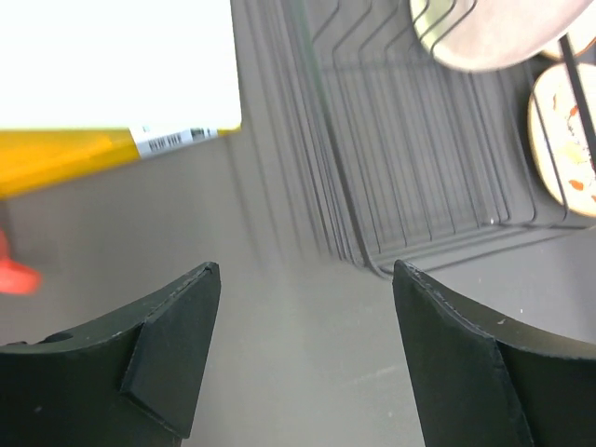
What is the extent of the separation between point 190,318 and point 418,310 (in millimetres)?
71

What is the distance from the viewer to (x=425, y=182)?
1.310ft

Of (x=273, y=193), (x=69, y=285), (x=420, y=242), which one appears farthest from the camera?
(x=420, y=242)

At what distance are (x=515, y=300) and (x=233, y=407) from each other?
0.33 m

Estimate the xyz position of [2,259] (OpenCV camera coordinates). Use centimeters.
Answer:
(-21.2, 2.5, 25.4)

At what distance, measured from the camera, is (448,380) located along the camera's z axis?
9.1 cm

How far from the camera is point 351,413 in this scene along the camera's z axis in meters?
0.34

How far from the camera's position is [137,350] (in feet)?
0.26

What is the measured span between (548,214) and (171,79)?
453 millimetres

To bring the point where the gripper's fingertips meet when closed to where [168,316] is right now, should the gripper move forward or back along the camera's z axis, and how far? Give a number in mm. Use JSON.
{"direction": "back", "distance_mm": 54}

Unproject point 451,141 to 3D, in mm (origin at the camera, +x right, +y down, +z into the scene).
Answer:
(171, -96, 417)

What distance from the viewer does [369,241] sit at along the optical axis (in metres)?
0.37

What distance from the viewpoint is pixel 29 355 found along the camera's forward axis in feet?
0.16

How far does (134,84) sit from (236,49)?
10.5 centimetres

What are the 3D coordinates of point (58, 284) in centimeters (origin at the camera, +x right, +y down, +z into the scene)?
(-19.7, 4.9, 29.0)

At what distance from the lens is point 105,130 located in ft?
0.97

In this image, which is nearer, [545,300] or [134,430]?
[134,430]

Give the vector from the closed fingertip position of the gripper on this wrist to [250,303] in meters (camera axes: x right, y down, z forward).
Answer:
(-0.048, 0.053, 0.181)

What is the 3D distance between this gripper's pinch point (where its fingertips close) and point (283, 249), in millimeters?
197

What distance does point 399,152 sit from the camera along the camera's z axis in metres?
0.40

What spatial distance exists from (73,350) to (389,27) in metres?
0.45

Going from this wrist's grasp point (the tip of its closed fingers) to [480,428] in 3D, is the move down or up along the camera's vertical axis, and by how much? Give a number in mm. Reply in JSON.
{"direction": "down", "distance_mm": 24}

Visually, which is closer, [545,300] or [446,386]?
[446,386]

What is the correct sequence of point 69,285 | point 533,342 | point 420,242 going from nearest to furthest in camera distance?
point 533,342
point 69,285
point 420,242

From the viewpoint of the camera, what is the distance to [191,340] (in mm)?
114

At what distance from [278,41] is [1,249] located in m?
0.30
